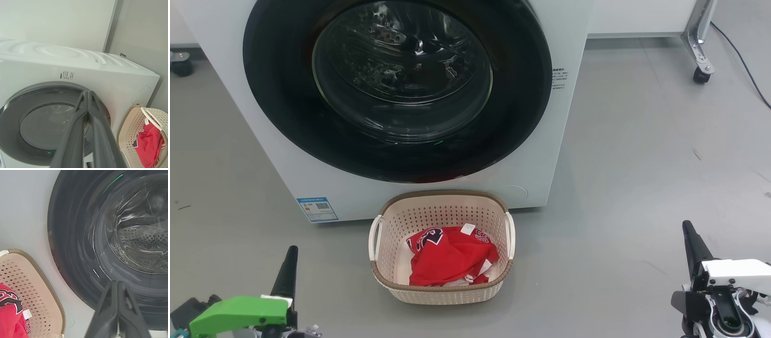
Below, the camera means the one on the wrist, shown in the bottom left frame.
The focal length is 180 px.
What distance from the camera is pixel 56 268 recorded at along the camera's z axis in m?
0.481

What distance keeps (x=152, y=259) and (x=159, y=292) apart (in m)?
0.089

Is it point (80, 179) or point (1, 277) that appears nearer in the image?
point (80, 179)

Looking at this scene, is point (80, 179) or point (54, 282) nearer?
point (80, 179)

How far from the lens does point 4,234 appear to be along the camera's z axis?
476 millimetres

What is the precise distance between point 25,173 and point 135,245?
11.18 inches

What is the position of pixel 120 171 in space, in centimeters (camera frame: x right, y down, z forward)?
(6.5, -15.0, 33.3)

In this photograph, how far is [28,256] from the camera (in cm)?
46.9

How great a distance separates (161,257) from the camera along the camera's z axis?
441 mm

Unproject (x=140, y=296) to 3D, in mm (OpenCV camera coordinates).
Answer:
(145, 111, 456)

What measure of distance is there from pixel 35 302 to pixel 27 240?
17.6 cm

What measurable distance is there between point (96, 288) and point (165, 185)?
273mm

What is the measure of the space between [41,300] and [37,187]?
0.287 metres

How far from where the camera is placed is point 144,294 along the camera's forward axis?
0.454 m

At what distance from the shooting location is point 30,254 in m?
0.479

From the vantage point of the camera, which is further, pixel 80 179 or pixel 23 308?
pixel 23 308

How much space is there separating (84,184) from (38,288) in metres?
0.294

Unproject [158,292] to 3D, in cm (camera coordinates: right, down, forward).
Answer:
(19.4, 10.0, 45.1)

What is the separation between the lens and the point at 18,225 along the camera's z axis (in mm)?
455

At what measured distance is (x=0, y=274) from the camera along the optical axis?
49.3 centimetres

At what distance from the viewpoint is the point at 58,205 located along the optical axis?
0.382 m
